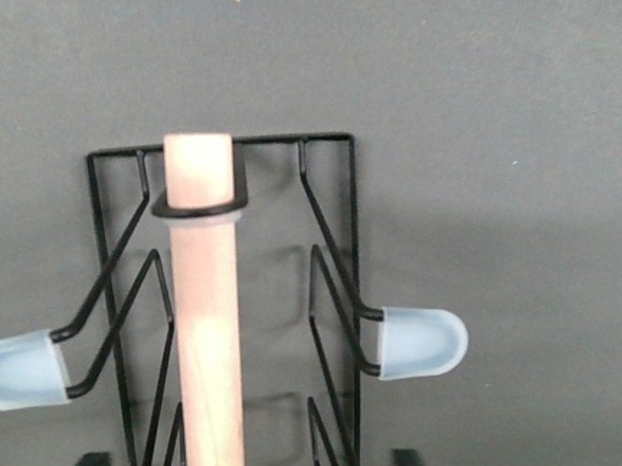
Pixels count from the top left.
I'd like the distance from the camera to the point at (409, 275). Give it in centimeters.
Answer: Approximately 31 cm
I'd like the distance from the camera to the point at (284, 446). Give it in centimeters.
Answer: Approximately 32 cm
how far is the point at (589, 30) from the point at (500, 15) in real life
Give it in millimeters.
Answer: Approximately 49 mm
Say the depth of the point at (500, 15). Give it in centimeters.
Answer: Approximately 29 cm
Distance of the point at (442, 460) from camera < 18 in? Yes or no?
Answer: Yes
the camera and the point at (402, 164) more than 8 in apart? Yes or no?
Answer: Yes
